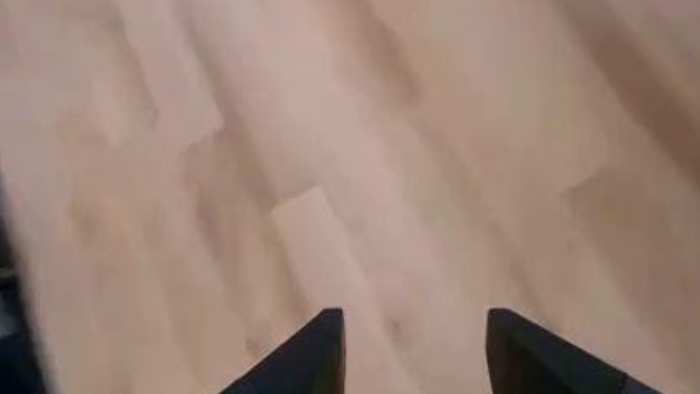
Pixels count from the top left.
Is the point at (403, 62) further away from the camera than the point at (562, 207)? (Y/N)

Y

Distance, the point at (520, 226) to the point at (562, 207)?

about 0.029 m

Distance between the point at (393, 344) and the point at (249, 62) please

about 0.242 m

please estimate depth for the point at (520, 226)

about 0.342 m

